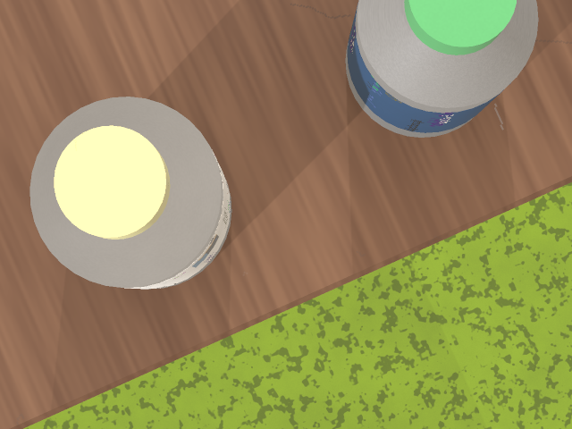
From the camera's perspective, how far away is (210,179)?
0.403 meters

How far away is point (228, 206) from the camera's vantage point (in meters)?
0.457

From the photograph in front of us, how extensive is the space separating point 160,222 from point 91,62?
0.412ft

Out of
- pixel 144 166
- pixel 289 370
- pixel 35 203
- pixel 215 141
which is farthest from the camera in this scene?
pixel 289 370

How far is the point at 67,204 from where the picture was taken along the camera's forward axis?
14.55 inches

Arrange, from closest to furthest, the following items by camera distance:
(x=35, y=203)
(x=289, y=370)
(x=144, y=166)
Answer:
1. (x=144, y=166)
2. (x=35, y=203)
3. (x=289, y=370)

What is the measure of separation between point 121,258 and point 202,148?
4.0 cm

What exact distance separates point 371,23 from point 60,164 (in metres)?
0.104

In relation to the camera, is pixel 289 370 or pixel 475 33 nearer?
pixel 475 33

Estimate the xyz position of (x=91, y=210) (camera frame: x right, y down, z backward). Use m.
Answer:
(-0.052, -0.001, -0.370)

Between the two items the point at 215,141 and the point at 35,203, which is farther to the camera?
the point at 215,141

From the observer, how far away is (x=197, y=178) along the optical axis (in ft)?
1.304

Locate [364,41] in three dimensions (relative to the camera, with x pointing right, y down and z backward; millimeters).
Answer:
(23, -52, -414)

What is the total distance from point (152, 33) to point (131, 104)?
96 millimetres

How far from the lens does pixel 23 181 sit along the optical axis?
19.32 inches

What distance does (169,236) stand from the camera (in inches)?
15.46

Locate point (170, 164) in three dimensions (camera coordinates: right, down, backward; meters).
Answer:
(-0.032, -0.014, -0.388)

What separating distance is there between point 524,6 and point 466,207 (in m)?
0.102

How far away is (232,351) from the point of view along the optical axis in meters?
1.160

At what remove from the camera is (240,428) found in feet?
3.795

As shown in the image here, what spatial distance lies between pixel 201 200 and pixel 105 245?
31 millimetres

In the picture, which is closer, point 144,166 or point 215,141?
point 144,166

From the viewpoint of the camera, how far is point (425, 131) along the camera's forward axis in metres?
0.474
